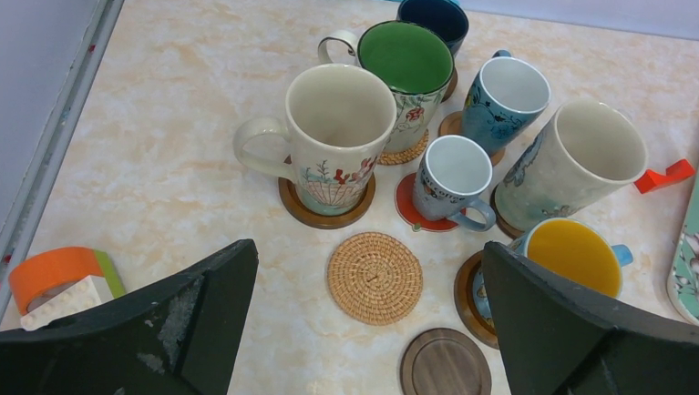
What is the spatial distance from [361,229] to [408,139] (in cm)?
11.8

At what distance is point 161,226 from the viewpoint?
16.20 inches

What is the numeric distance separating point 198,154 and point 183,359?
0.396m

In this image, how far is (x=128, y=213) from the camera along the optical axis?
41.4 centimetres

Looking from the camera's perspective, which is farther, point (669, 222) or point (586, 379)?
point (669, 222)

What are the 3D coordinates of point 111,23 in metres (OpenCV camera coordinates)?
(-0.327, -0.240, 0.553)

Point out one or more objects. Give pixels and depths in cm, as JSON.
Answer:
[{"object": "dark wooden coaster", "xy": [445, 373], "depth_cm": 37.0}, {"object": "woven coaster", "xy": [375, 278], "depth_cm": 40.7}, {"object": "orange tape roll", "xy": [56, 269], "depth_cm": 32.8}]

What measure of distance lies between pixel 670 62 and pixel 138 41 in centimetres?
83.5

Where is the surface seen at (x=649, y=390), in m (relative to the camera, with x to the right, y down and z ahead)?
(0.047, 0.030, 0.059)

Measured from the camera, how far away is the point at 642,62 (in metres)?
0.637

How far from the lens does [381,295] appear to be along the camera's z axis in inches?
15.73

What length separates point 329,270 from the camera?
1.322 ft

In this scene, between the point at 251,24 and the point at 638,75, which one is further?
the point at 638,75

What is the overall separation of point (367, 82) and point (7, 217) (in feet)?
1.376

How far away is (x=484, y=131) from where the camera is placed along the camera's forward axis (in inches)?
17.22

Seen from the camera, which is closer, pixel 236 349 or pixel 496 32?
pixel 236 349

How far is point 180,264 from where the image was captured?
1.298ft

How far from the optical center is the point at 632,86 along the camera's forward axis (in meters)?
0.605
